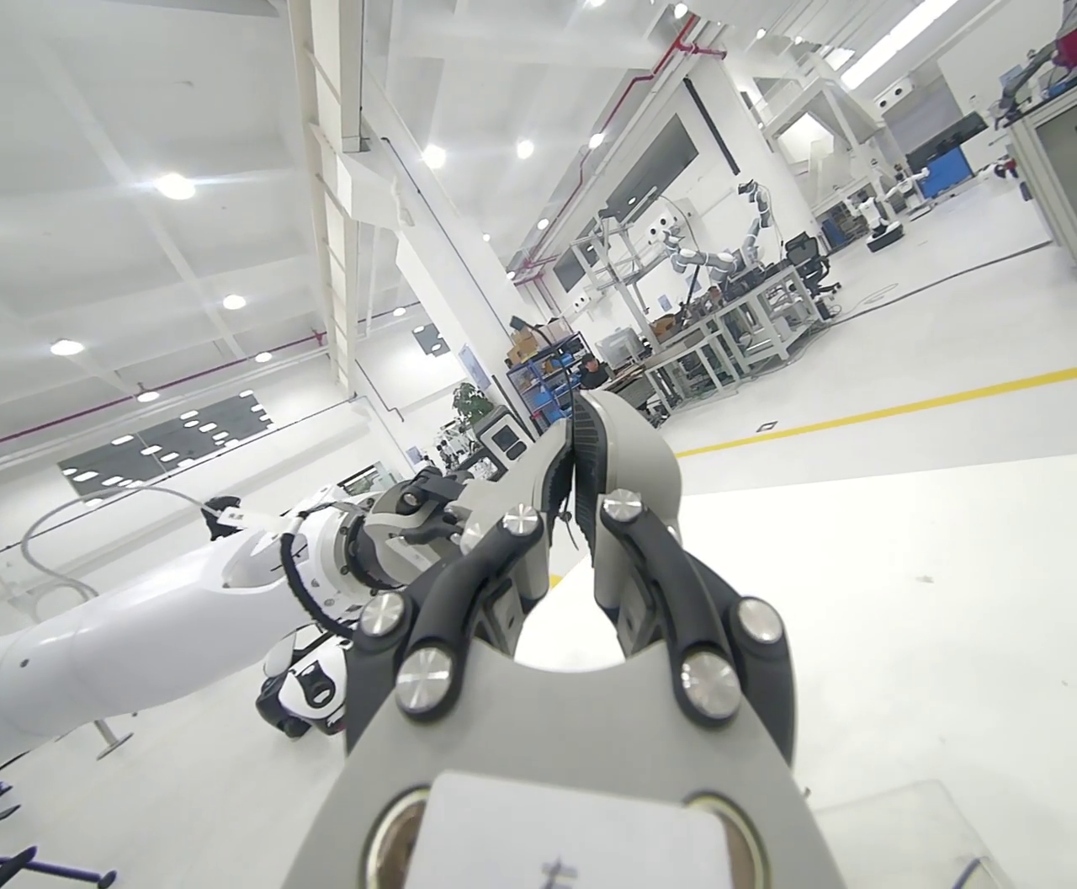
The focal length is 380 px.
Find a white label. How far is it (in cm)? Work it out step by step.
Position in the image: (488, 832)
Opposite edges: (420, 830), (723, 830)
Apparent size = 723 - 420 = 303 px
Real size ≈ 3.8 cm
Distance = focal length × real size / apparent size = 380 × 3.8 / 303 = 4.8 cm
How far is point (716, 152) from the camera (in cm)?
486.4
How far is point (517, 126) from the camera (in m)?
4.171
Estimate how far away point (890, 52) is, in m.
4.547
